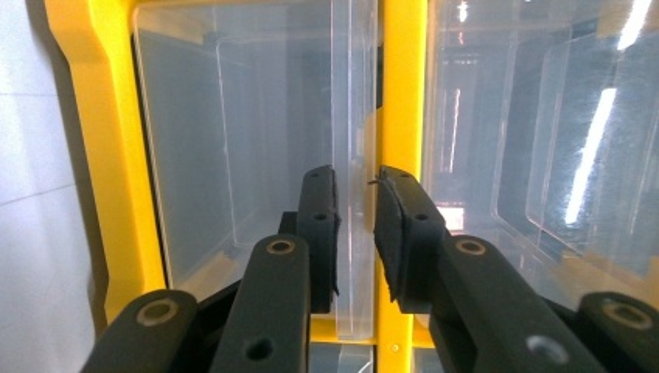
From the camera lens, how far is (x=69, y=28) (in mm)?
101

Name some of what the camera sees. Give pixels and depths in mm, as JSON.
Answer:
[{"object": "yellow divider", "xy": [404, 94], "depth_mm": 87}]

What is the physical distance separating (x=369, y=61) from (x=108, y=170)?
93 millimetres

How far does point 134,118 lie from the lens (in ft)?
0.379

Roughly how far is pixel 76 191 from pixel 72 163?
10 millimetres

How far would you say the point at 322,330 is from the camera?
0.355 feet

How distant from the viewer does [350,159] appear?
9.0 cm

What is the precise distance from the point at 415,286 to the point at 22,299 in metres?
0.117

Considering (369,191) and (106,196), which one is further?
(106,196)

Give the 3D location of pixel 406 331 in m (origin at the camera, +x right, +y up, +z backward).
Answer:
(0.023, -0.043, -0.100)

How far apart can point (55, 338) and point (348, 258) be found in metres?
0.104

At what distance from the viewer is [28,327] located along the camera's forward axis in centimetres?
10.5

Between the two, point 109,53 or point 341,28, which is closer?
point 341,28

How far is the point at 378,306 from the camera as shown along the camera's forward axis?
3.95 inches

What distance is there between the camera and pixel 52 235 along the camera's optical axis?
0.112 metres

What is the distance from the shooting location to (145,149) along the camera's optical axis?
0.107 metres

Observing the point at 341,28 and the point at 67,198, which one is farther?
the point at 67,198

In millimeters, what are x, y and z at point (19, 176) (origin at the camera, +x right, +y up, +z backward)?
(-94, 3, -102)
